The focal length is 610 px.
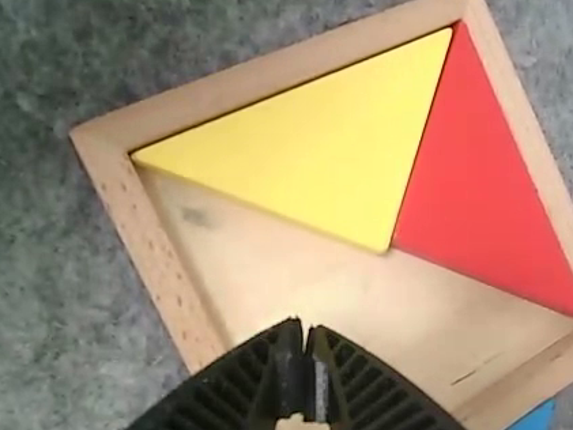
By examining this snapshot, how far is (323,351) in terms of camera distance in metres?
0.12

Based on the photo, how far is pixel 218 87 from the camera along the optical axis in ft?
0.53

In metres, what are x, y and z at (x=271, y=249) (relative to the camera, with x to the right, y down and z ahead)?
(-0.004, 0.009, 0.165)

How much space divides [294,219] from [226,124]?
2.9cm

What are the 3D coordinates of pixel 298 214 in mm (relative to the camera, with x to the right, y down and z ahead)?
(3, 0, 159)

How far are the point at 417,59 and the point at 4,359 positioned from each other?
131 millimetres

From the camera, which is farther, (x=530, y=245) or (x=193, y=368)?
(x=530, y=245)

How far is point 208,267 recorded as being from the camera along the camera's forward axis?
0.16 meters

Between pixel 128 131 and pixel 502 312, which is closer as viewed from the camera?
pixel 128 131

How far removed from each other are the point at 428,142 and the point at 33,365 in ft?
0.38

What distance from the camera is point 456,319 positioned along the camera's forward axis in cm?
17.4

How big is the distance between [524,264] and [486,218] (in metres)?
0.02

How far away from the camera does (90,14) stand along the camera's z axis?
0.533ft

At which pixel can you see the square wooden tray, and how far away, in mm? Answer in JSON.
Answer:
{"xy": [136, 221], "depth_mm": 155}

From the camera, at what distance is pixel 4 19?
0.16 m

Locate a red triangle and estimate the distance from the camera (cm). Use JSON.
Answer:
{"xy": [485, 187], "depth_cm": 17.4}

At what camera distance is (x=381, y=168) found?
16.5 cm

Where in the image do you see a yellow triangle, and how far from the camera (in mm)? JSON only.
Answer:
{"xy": [309, 149], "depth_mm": 162}

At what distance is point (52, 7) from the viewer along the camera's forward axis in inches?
6.32
